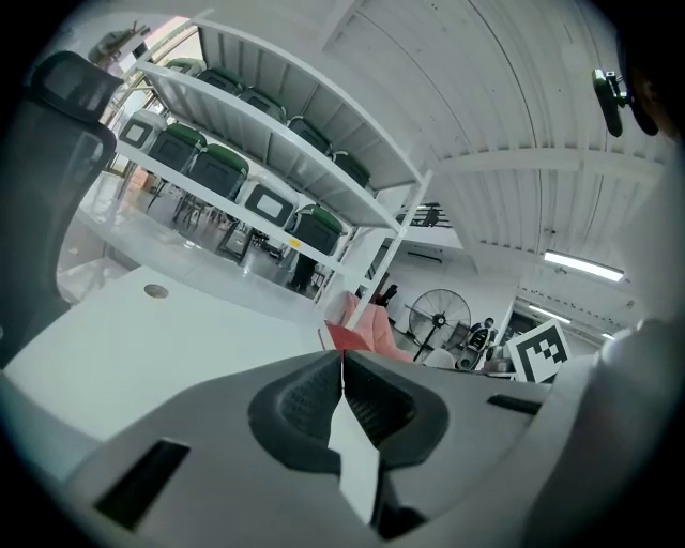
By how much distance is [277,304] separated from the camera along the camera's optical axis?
41.15 inches

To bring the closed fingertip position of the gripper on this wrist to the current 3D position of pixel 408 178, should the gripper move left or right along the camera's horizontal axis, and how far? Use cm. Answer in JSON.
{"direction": "right", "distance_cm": 50.8}

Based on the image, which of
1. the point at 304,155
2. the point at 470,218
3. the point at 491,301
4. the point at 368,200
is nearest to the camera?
the point at 304,155

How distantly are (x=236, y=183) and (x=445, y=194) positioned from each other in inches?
105.17

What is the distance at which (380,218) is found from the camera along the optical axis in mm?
1114

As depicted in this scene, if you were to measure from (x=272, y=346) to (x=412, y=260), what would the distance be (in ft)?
18.417

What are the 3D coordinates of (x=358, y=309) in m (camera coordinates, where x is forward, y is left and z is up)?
(1.105, -0.102, -0.274)

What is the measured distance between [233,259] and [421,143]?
3.322 meters

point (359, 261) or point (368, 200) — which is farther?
point (359, 261)

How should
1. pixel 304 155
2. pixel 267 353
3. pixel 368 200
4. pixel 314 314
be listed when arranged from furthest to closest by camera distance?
pixel 314 314 → pixel 368 200 → pixel 304 155 → pixel 267 353

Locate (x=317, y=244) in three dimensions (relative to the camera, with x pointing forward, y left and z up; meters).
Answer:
(0.971, 0.157, 0.158)

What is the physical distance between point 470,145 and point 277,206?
7.400 feet

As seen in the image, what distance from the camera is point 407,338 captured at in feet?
14.169

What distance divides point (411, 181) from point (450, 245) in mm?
3453

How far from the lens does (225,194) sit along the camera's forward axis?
0.688m

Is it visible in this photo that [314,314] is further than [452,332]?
No

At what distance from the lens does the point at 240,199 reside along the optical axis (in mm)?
719

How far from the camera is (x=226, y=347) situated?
0.273m

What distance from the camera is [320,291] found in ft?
5.366

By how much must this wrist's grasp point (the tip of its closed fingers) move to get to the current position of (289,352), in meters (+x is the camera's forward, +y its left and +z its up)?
(0.271, 0.146, -0.159)

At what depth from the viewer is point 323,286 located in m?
1.641

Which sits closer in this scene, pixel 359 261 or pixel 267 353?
pixel 267 353

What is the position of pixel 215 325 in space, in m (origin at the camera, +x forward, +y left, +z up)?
(0.308, 0.294, -0.128)

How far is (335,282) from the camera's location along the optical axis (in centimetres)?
161.0

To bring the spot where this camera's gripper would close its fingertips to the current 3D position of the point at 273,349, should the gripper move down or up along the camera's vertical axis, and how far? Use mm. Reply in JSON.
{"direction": "down", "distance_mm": 141}

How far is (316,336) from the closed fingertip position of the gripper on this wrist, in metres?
0.479

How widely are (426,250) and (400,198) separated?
4086 mm
